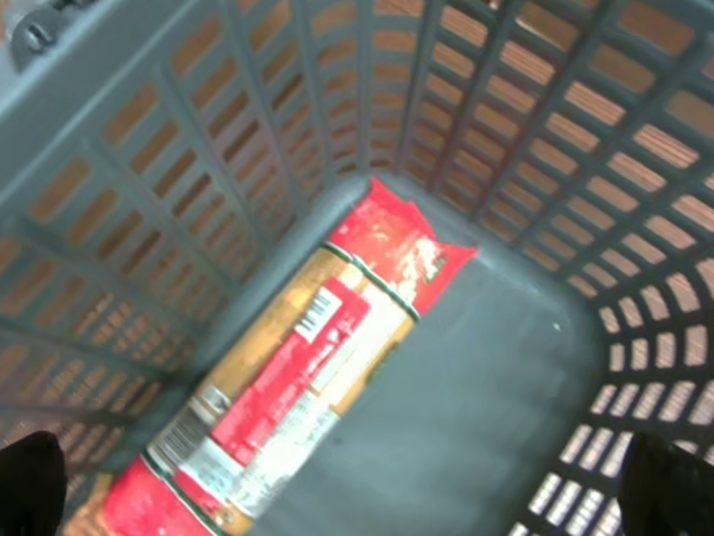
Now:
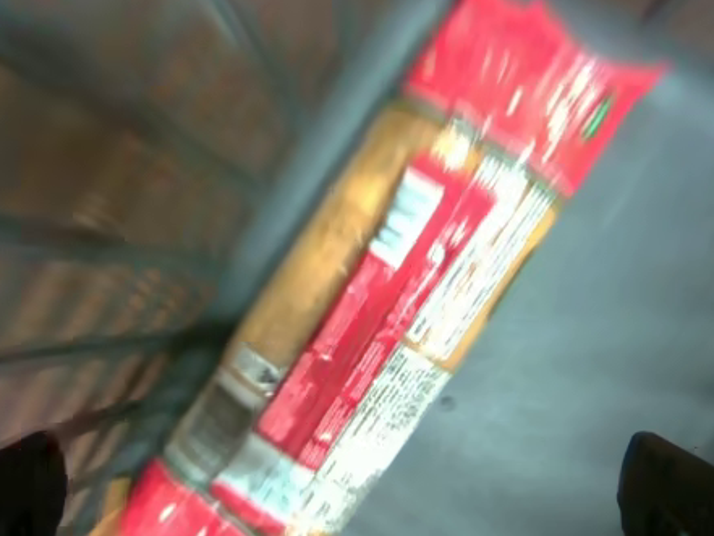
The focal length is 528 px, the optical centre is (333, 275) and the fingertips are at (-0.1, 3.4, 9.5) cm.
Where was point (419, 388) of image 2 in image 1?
[317, 421]
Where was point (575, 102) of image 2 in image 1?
[422, 259]
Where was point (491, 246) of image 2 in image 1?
[368, 336]
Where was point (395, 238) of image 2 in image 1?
[311, 325]
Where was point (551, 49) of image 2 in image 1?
[411, 228]
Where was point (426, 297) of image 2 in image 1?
[326, 361]
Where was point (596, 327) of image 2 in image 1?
[436, 400]
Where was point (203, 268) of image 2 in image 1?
[191, 332]
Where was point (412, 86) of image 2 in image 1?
[332, 239]
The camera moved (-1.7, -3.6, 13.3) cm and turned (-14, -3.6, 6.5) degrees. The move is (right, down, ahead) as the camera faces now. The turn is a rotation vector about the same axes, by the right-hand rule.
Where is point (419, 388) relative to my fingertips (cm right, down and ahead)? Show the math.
Match in image 1: (317, 421)
Lens distortion: small
With the camera's turn undone = (317, 421) rotated by (14, 3.6, -6.5) degrees = (359, 288)
Disparity in y = 288 - 388 = -100 px
Pixels from centre = 288 - 275 = 13 px
Depth = (focal length × move down - pixels from centre × move ahead) / disparity = (528 × (-3.6) - 13 × 13.3) / (-100) = (-1900.8 - 172.9) / (-100) = -2073.7 / (-100) = 20.7 cm
Right of the camera = (x - centre x) × depth / focal length = (419 - 333) × 20.7 / 528 = 3.4 cm
Down from the camera = (y - centre y) × depth / focal length = (388 - 275) × 20.7 / 528 = 4.4 cm
From the fingertips = (right, down, depth) - fingertips = (3.4, 4.4, 20.7) - (-0.1, 3.4, 9.5) = (3.5, 1.0, 11.2) cm
Between the fingers? no
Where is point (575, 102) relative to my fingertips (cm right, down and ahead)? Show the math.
Match in image 1: (422, 259)
Lens distortion: small
With the camera's turn undone = (422, 259) rotated by (14, 3.6, -6.5) degrees = (451, 113)
Disparity in x = 451 - 575 = -124 px
Pixels from centre = 451 - 333 = 118 px
Depth = (focal length × move right - pixels from centre × move ahead) / disparity = (528 × (-1.7) - 118 × 13.3) / (-124) = (-897.6 - 1569.4) / (-124) = -2467 / (-124) = 19.9 cm
Right of the camera = (x - centre x) × depth / focal length = (575 - 333) × 19.9 / 528 = 9.1 cm
Down from the camera = (y - centre y) × depth / focal length = (102 - 275) × 19.9 / 528 = -6.5 cm
From the fingertips = (right, down, depth) - fingertips = (9.1, -6.5, 19.9) - (-0.1, 3.4, 9.5) = (9.2, -9.9, 10.4) cm
Between the fingers? no
